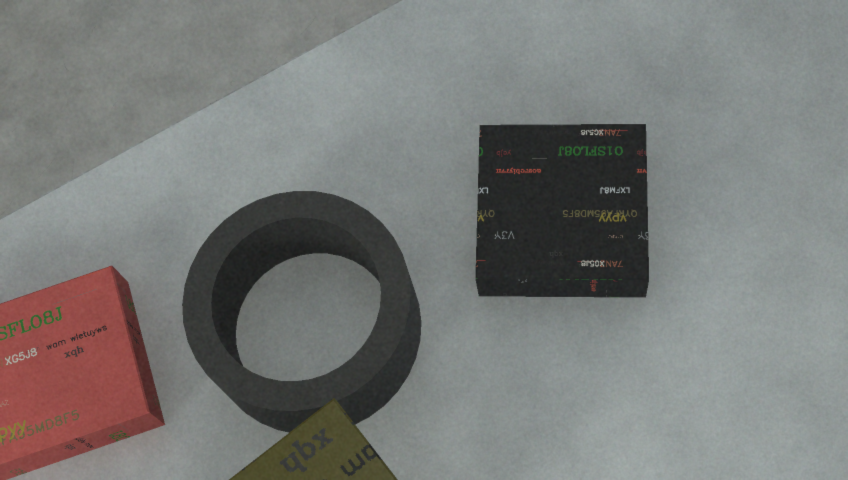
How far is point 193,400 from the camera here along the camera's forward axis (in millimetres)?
630

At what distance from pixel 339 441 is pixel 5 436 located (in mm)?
234

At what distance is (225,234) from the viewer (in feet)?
1.988

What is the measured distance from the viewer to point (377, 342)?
58.1 centimetres

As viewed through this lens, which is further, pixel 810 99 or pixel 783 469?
pixel 810 99

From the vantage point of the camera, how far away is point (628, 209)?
613 millimetres

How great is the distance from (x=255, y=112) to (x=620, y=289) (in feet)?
0.678

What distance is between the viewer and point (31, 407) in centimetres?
60.9

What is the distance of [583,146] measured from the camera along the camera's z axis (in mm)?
626

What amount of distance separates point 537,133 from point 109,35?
127.9 centimetres

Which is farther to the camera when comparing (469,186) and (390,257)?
(469,186)

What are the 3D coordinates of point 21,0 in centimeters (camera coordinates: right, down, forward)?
(-55.0, -32.7, 183.0)

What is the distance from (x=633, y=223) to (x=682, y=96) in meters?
0.086

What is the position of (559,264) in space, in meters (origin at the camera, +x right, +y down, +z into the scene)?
(0.061, 0.011, 0.607)

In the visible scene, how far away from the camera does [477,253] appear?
613mm

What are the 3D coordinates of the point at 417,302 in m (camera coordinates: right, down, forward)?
(-0.003, 0.029, 0.624)

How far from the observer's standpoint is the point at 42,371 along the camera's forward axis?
0.614m

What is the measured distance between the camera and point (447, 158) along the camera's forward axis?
661 millimetres

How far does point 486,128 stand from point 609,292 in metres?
0.097

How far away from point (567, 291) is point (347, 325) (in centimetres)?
10.5
